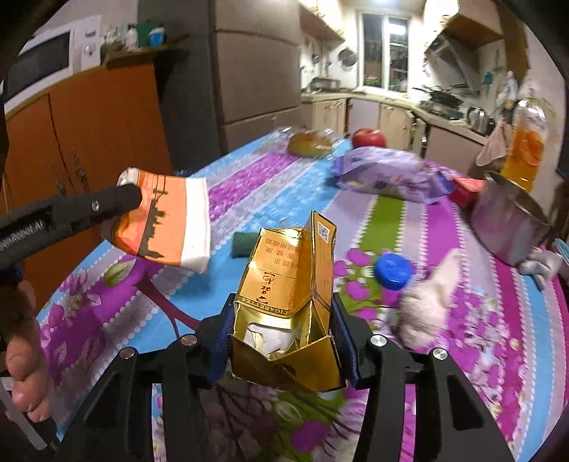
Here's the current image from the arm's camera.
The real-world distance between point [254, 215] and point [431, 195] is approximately 0.3 meters.
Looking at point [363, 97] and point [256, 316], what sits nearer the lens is point [256, 316].
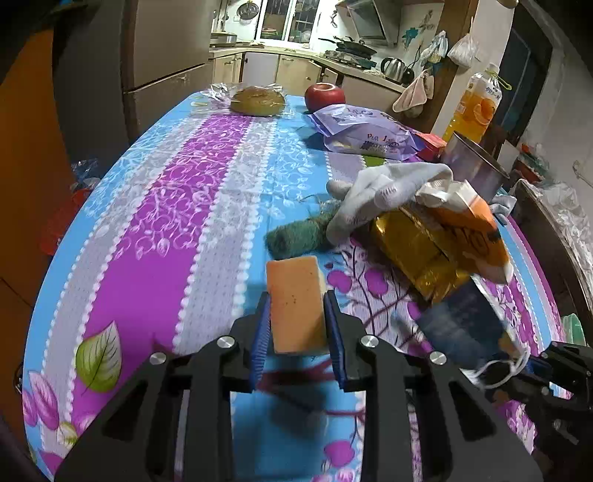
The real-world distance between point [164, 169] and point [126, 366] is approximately 0.2 meters.
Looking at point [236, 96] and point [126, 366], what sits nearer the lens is point [126, 366].
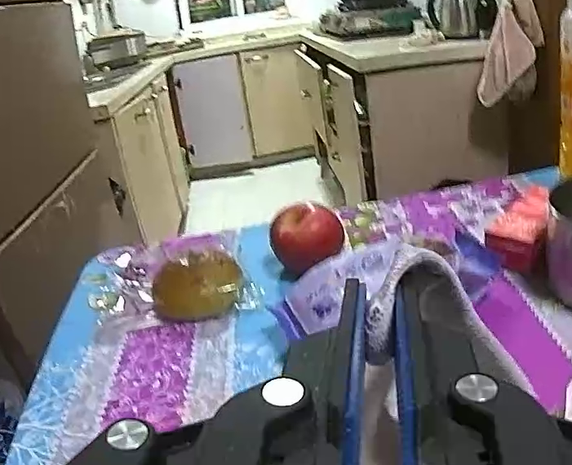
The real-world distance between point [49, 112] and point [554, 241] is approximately 0.9 meters.
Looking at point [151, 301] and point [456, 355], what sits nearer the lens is point [456, 355].
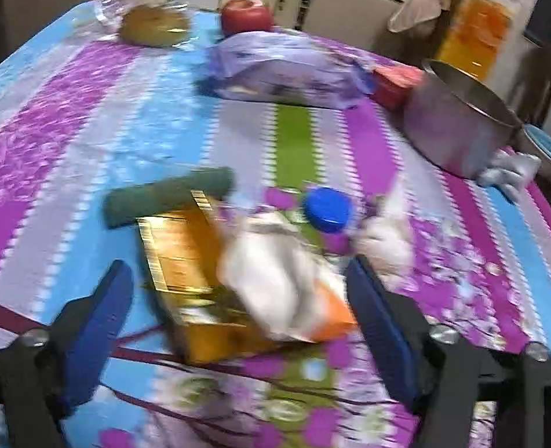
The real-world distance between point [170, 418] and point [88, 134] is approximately 0.2 meters.
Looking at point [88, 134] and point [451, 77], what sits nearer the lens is point [88, 134].
